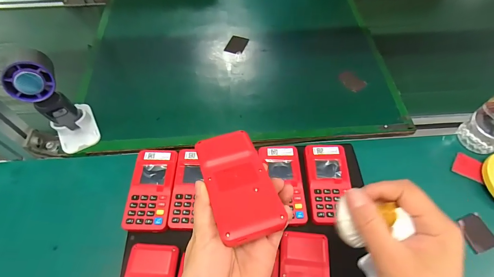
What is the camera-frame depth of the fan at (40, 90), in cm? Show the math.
Edge pixels: (0, 44), (97, 143)
True size parallel to the image plane ~ 20.1 cm
Apparent size = sqrt((97 - 0)**2 + (143 - 44)**2) = 139 px
Focal length ~ 280 px
Distance = focal length * true size / apparent size = 280 * 20.1 / 139 = 40.5 cm
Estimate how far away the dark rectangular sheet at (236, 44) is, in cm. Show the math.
Edge pixels: (223, 50), (249, 39)
True size parallel to the image plane ~ 5.9 cm
Apparent size = sqrt((249 - 223)**2 + (50 - 39)**2) = 28 px
Distance = focal length * true size / apparent size = 280 * 5.9 / 28 = 59.0 cm
